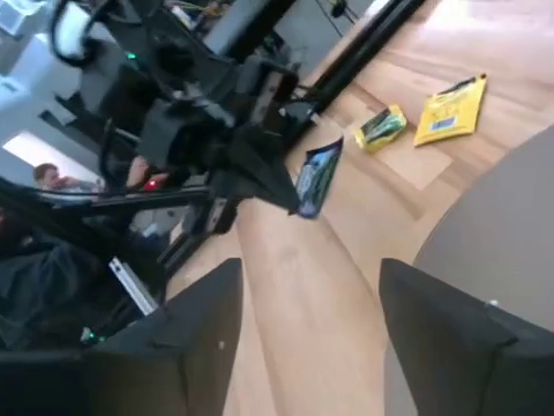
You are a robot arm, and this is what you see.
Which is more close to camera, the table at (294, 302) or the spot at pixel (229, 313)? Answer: Looks like the spot at pixel (229, 313).
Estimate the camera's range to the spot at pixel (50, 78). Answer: About 378.8 cm from the camera.
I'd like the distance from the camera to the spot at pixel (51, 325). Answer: Estimated at 73.0 cm.
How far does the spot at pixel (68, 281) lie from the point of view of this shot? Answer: Around 79.4 cm.
